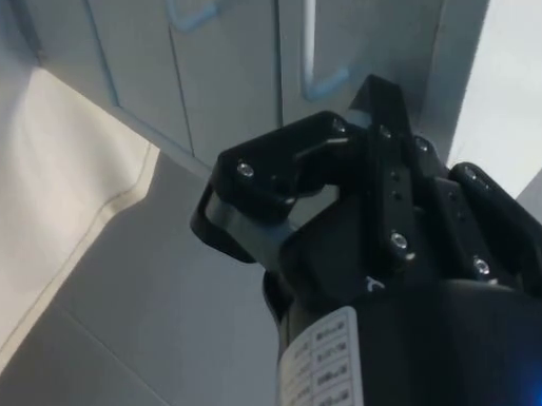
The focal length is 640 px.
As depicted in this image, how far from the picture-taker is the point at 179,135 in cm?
40.7

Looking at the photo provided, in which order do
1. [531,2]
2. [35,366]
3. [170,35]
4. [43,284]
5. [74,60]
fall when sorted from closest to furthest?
[531,2]
[170,35]
[74,60]
[43,284]
[35,366]

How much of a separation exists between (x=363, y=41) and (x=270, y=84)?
0.230ft

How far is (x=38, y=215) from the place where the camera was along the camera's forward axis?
568 mm

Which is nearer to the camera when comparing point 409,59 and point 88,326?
point 409,59

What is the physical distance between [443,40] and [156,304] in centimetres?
118.2

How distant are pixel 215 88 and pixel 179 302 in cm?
101.7

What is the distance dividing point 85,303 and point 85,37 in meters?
1.07

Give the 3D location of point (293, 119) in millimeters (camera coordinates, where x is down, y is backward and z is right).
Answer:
(-40, -308, 11)

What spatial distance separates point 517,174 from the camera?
368mm

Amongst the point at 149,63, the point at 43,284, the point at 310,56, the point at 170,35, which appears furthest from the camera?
the point at 43,284

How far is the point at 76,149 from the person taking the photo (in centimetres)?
56.3

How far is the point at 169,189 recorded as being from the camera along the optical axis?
1.40 m

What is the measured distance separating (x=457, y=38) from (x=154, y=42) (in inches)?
7.74

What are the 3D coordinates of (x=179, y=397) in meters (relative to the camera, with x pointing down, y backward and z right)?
(0.375, -1.251, -0.176)

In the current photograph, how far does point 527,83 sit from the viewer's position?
281mm

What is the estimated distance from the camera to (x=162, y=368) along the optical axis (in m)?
1.28

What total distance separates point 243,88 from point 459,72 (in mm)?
132

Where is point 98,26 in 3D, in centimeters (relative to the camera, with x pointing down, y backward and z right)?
(-10.7, -39.5, -10.4)

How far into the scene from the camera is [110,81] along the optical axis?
430mm

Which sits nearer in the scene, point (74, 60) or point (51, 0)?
point (51, 0)

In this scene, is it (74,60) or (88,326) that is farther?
(88,326)

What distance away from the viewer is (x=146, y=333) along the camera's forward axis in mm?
1318
